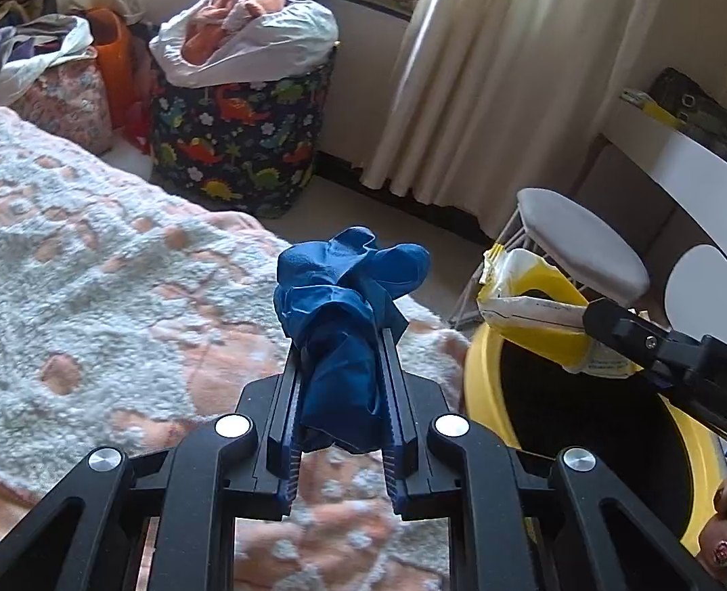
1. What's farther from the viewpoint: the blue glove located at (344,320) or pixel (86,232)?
pixel (86,232)
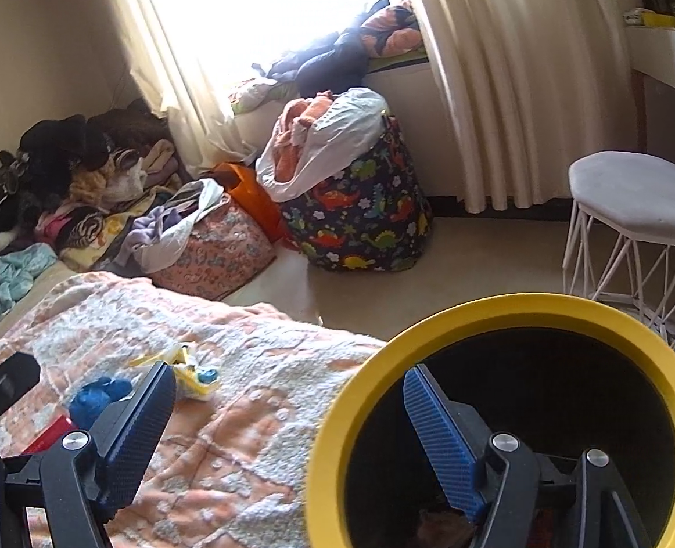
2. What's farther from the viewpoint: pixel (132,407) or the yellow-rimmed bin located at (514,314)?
the yellow-rimmed bin located at (514,314)
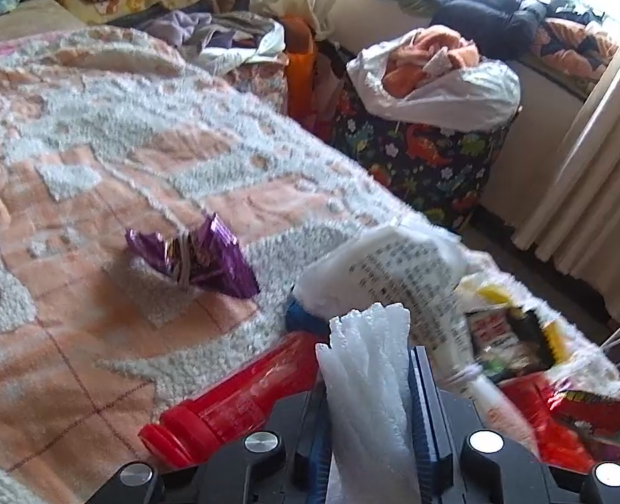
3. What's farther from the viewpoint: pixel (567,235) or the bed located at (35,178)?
pixel (567,235)
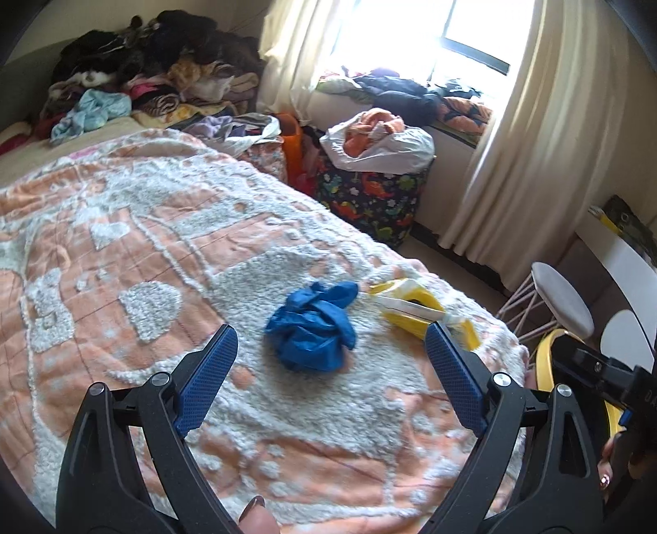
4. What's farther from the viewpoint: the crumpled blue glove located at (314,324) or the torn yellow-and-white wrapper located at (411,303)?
the torn yellow-and-white wrapper
